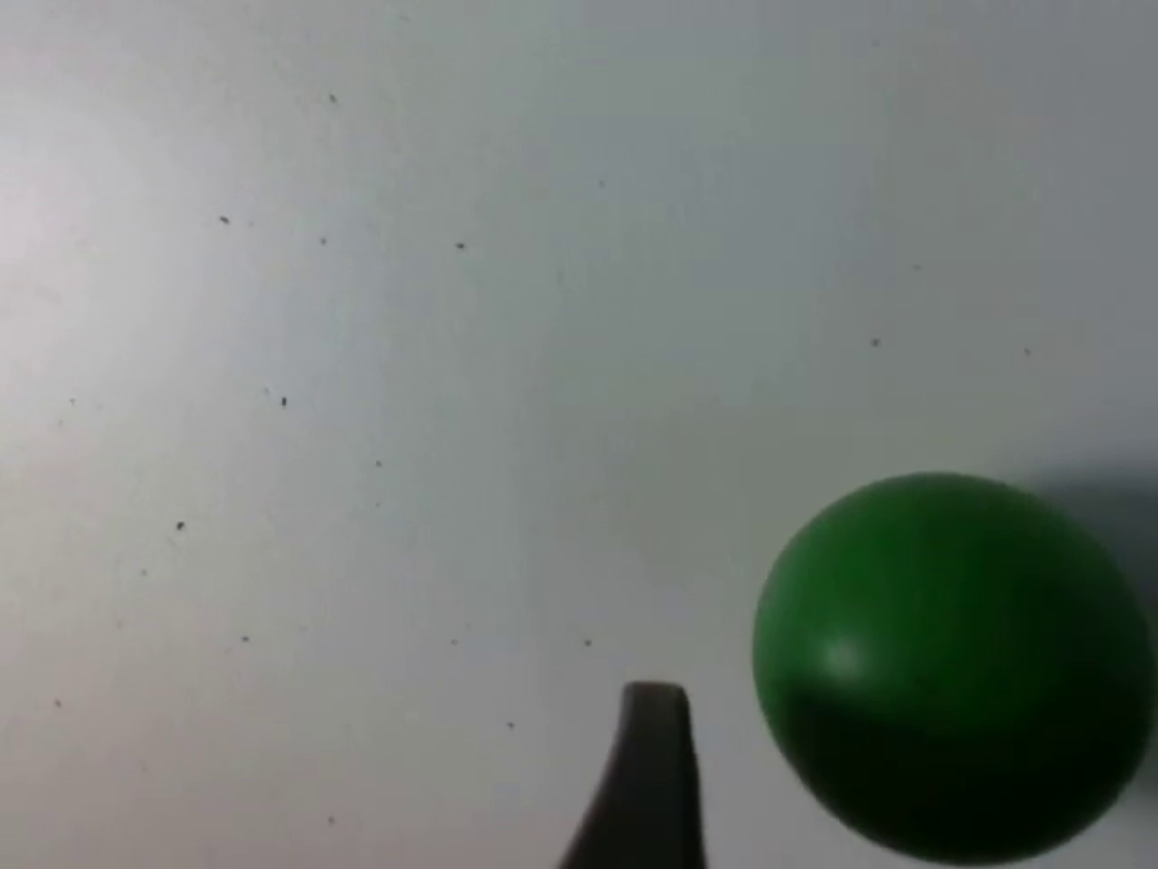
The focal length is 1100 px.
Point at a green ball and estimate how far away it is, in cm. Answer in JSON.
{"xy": [950, 661], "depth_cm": 11.0}
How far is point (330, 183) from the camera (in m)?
0.177
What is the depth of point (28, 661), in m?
0.212
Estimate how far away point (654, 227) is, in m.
0.160
